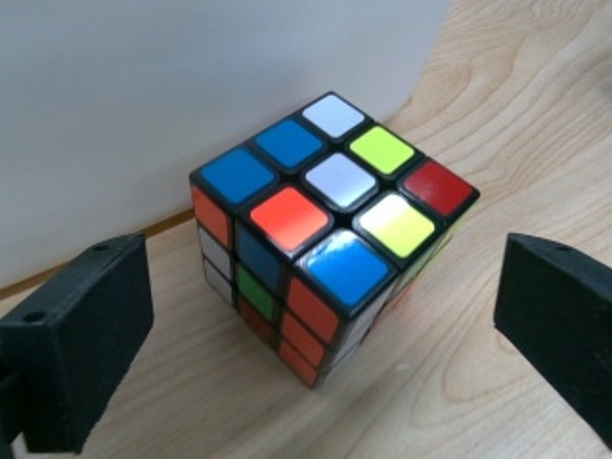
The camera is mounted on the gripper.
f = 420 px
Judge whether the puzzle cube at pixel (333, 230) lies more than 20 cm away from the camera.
No.
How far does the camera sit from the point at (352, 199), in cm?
10.5 cm.
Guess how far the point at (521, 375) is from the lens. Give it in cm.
14.5 cm.
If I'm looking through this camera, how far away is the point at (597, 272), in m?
0.076 m.
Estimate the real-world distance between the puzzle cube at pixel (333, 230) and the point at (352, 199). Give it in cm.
1.1 cm.
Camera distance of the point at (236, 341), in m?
0.138 m.
